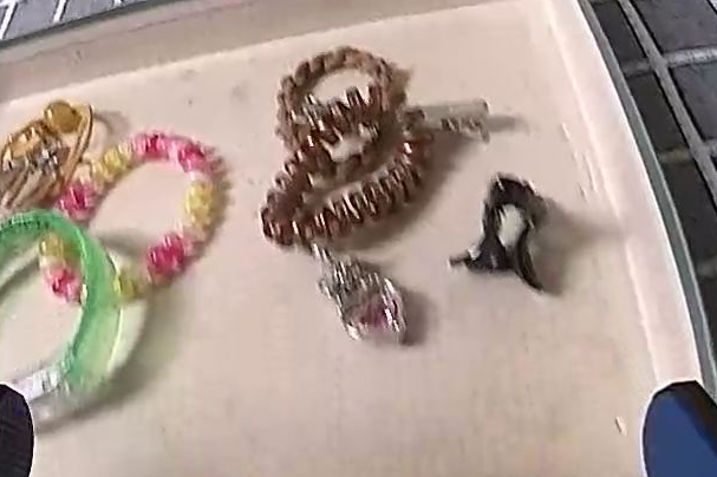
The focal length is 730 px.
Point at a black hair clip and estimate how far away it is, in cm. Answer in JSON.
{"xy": [508, 190], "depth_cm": 20.1}
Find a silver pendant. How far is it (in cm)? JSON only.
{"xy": [370, 307], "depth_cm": 20.1}
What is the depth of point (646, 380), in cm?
16.9
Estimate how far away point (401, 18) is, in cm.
28.7
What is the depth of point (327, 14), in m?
0.288
